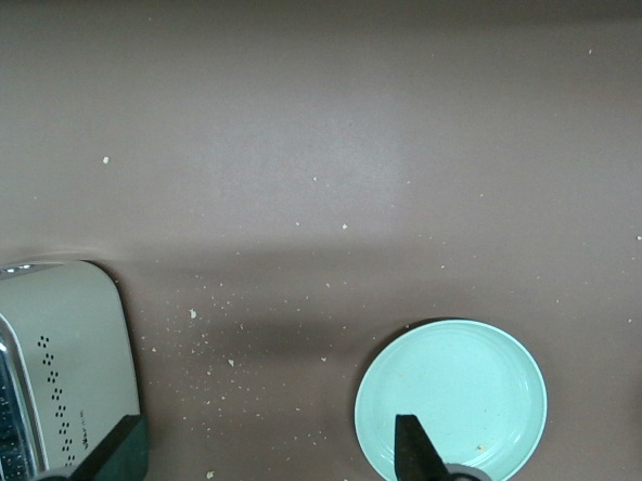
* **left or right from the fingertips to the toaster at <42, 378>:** Left.
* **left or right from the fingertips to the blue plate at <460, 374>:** Right.
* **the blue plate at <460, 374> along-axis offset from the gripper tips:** 28cm.
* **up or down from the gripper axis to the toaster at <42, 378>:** Down.
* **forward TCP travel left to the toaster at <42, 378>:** 12cm.
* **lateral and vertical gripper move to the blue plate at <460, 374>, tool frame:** 18cm right, 8cm down.
